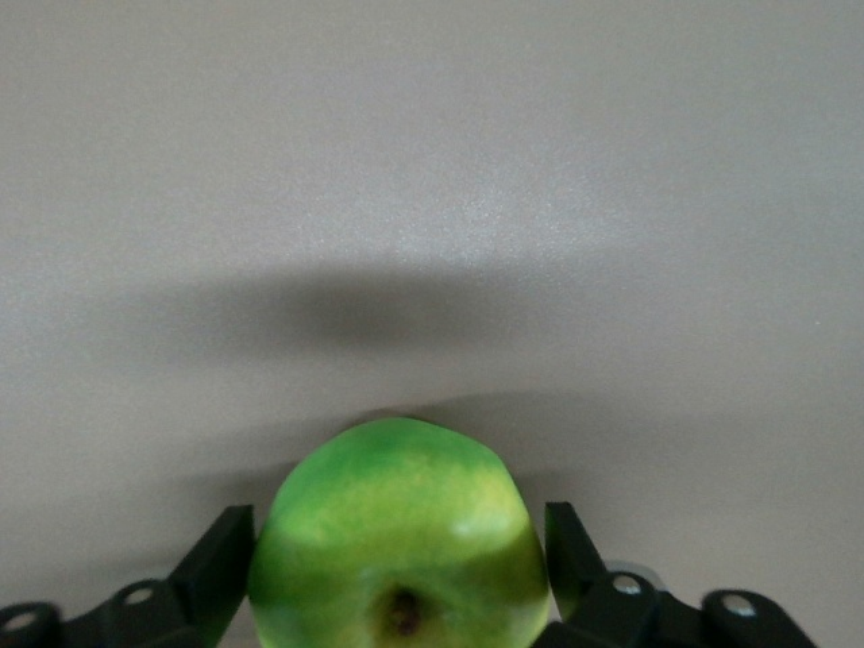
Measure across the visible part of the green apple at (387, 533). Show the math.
True size ~ 7.2 cm
Opposite edges: (262, 533), (535, 533)
Size in pixels = 535 - 262 = 273 px
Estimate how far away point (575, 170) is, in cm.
17.9
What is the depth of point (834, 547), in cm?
19.6
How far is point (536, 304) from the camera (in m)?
0.18
